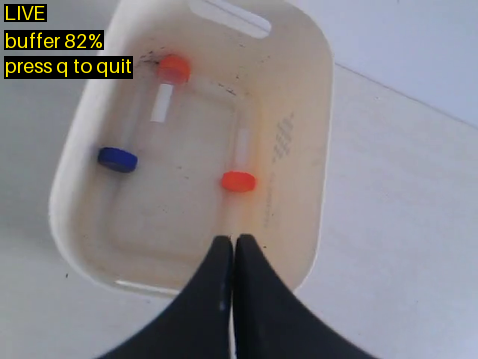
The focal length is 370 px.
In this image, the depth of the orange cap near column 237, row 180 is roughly 14.8 inches.
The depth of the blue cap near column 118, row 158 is 13.3 inches.
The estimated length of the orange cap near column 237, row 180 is 1.5 inches.
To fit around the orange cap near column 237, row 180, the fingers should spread 0.9 inches.
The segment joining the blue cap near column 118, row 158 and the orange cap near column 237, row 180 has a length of 4.6 inches.
